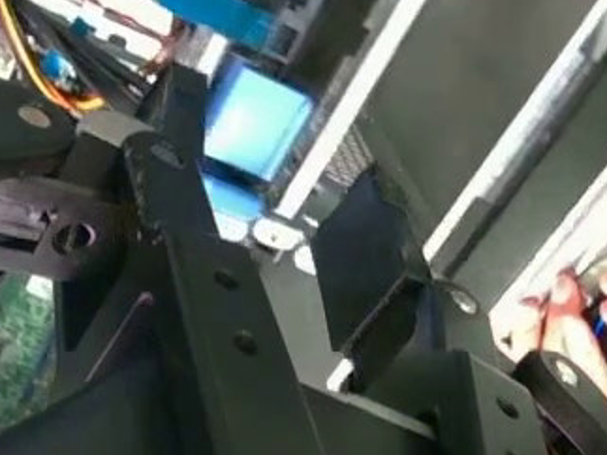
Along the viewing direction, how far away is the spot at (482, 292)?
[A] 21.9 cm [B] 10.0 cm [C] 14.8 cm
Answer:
A
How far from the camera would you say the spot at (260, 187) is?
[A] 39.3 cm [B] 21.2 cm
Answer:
B
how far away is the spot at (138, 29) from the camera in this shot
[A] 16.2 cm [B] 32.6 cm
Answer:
B
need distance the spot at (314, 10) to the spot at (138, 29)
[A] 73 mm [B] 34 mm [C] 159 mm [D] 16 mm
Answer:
C
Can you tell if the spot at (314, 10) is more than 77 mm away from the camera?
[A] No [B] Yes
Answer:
B
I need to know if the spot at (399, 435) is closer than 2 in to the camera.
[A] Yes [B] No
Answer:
B
